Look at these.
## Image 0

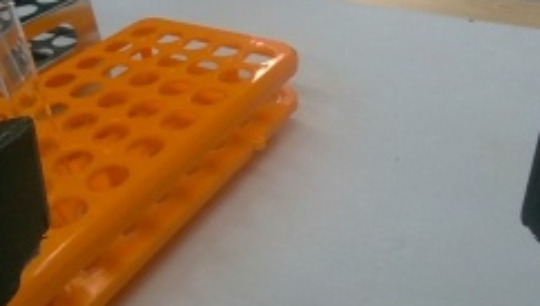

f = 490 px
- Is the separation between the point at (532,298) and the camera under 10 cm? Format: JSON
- {"answer": false}
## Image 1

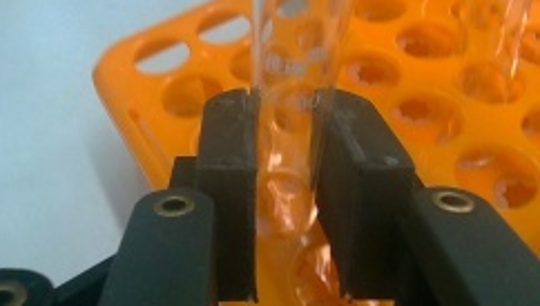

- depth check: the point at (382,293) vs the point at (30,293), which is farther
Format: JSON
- {"answer": "point at (382,293)"}
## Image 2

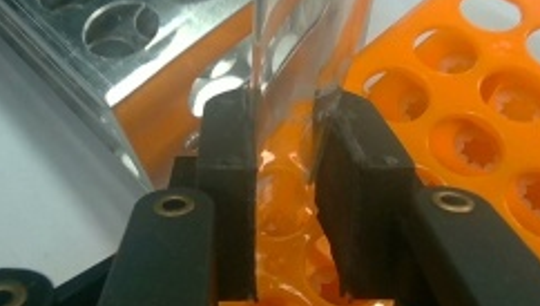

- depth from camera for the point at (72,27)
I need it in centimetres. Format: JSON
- {"answer_cm": 11.8}
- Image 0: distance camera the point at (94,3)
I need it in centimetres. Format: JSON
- {"answer_cm": 49.5}
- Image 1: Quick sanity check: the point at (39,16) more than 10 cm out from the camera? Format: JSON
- {"answer": true}
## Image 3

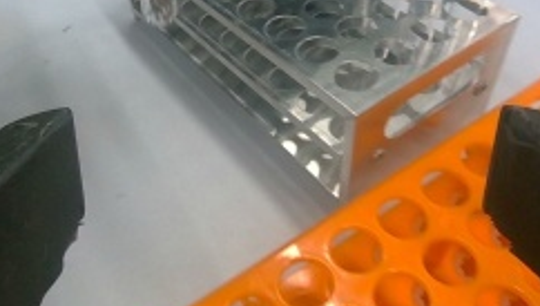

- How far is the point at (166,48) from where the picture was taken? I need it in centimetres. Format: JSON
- {"answer_cm": 34.5}
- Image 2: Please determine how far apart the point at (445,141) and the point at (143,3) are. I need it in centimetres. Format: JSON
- {"answer_cm": 8.5}
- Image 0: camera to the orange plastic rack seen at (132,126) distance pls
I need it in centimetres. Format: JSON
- {"answer_cm": 22.3}
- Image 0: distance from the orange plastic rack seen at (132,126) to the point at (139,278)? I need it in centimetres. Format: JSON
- {"answer_cm": 6.9}
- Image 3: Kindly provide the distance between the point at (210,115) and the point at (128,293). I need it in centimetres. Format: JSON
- {"answer_cm": 11.9}
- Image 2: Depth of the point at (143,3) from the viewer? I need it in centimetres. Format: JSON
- {"answer_cm": 12.1}
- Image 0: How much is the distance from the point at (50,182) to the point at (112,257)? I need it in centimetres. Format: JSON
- {"answer_cm": 4.1}
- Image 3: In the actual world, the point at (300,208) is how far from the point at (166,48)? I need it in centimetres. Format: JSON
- {"answer_cm": 16.8}
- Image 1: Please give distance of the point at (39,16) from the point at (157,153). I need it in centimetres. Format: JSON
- {"answer_cm": 17.9}
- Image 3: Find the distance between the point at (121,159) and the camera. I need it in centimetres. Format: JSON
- {"answer_cm": 27.8}
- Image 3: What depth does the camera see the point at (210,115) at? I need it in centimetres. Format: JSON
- {"answer_cm": 29.7}
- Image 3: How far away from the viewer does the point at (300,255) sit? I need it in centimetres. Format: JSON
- {"answer_cm": 17.4}
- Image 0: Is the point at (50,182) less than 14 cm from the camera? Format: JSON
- {"answer": false}
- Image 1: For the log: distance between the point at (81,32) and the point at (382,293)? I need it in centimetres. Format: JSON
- {"answer_cm": 21.5}
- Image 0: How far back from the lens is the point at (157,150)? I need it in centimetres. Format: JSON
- {"answer_cm": 21.7}
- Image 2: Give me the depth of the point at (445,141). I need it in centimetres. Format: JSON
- {"answer_cm": 12.7}
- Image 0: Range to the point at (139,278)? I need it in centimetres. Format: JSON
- {"answer_cm": 21.4}
